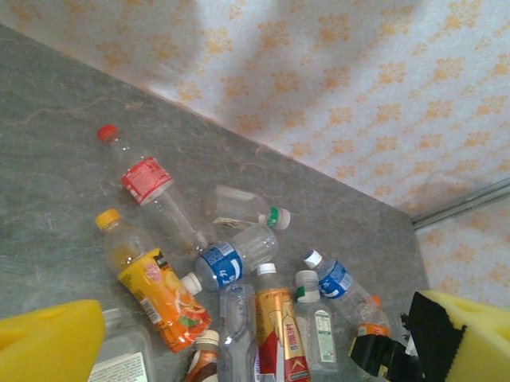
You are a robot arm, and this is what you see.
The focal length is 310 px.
Q1. How far in the gripper's pointing direction does the orange-capped bottle at <140, 267> lie beyond the fingertips (centimetres)? A rough figure will do. Digits only.
A1. 24

Q2. Would the hand remain short of the blue-labelled bottle at <225, 262> following a 64 centimetres forward move along its axis?
A2. no

Q3. Checking alignment with the blue-labelled bottle at <225, 262>: does the arm go left or right?
A3. left

Q4. Need the left-right offset of the orange-capped bottle at <140, 267> wrt the fingertips. (Unit: centimetres) A rough figure will do.
A4. 14 left

